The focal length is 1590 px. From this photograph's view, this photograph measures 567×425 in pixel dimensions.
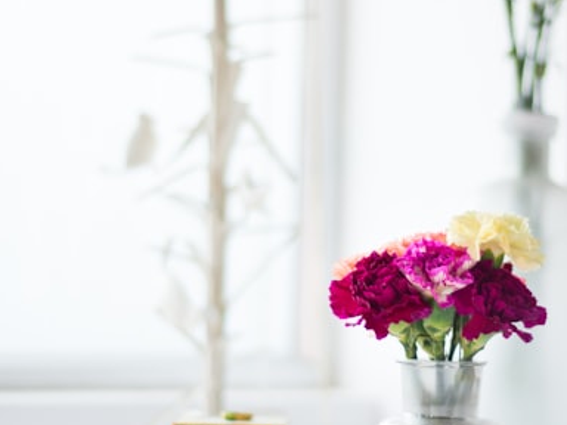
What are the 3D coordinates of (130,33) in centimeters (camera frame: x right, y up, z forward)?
(-20, 24, 214)

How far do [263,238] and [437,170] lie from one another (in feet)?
0.97

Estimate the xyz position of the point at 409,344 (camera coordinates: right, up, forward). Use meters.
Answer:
(0.09, -0.09, 1.10)

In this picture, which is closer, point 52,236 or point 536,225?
point 536,225

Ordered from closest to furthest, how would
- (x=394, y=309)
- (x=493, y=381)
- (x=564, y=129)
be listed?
(x=394, y=309) → (x=493, y=381) → (x=564, y=129)

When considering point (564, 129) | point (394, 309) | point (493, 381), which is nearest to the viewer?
point (394, 309)

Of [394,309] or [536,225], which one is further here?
[536,225]

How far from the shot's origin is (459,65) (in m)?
2.03

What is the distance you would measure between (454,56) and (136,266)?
1.66 feet

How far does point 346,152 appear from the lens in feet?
7.45

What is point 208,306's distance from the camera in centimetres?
165

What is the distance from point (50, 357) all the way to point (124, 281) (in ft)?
0.46

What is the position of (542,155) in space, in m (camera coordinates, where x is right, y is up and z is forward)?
(0.25, 0.05, 1.51)

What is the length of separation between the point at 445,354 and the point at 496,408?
386 millimetres

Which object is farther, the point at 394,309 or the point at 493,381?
the point at 493,381

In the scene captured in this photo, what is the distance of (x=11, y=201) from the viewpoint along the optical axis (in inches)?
80.7

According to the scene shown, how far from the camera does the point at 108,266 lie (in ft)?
6.93

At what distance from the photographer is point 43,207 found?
2.07 meters

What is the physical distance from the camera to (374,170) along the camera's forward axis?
7.19 feet

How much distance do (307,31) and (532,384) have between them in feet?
2.89

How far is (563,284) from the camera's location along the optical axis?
4.93ft

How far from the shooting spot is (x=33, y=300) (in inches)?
81.5

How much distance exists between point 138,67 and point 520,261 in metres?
1.13
